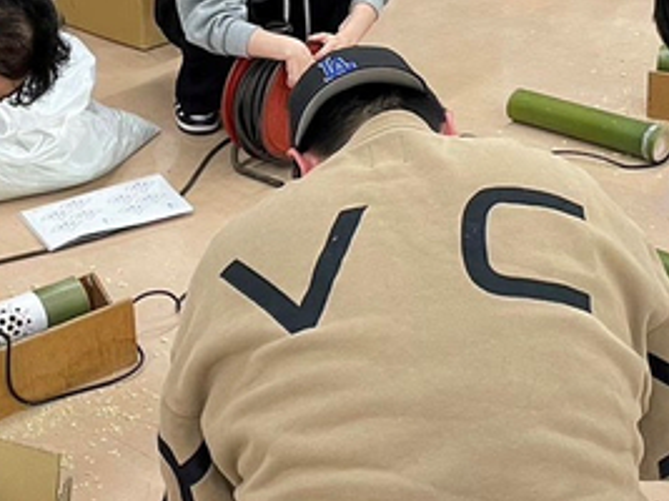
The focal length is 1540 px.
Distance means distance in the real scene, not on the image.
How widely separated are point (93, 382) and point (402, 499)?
145cm

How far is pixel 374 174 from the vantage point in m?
1.29

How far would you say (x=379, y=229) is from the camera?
125 centimetres

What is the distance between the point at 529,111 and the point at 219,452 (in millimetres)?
2201

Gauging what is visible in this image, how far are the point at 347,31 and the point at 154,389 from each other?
3.36 feet

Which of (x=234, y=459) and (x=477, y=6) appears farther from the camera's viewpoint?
(x=477, y=6)

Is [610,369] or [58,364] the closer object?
[610,369]

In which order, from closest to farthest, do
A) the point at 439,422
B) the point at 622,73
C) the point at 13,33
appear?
the point at 439,422 → the point at 13,33 → the point at 622,73

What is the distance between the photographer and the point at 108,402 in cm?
252

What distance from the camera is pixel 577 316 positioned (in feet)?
4.07

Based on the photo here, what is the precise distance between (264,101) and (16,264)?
2.00ft

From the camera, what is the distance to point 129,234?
3056 mm

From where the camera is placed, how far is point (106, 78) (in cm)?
383

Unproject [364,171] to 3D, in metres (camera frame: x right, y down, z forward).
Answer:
(0.03, -0.07, 1.30)

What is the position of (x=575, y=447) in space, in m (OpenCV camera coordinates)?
(0.19, 0.15, 1.21)

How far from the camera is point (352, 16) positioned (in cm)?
330

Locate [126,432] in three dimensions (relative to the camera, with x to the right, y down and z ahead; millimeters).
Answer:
(-325, 284, 2434)

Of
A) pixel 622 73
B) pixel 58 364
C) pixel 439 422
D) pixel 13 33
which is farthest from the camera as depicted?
pixel 622 73

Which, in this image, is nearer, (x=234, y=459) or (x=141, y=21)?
(x=234, y=459)

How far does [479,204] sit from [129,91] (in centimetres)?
260

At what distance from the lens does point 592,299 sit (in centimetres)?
126

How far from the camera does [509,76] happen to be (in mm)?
3743

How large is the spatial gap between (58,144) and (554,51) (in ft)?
4.37
